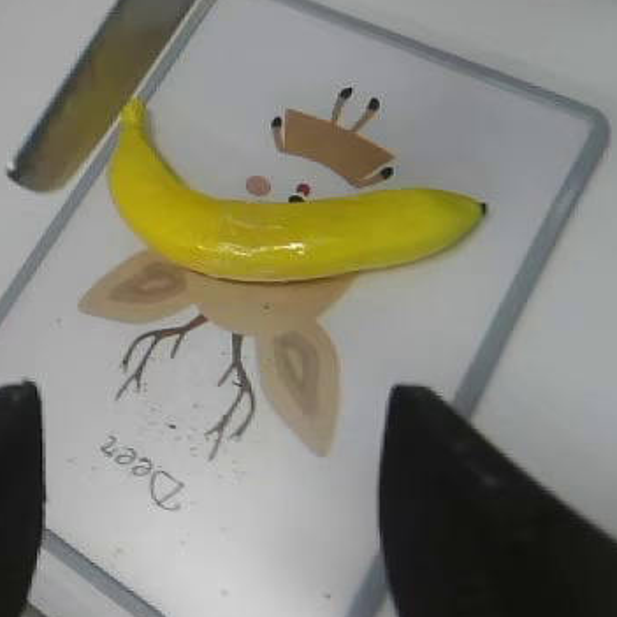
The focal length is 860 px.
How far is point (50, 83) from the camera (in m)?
0.498
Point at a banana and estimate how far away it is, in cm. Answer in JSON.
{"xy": [222, 238], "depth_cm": 39.8}
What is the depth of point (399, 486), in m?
0.109
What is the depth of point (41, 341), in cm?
43.6
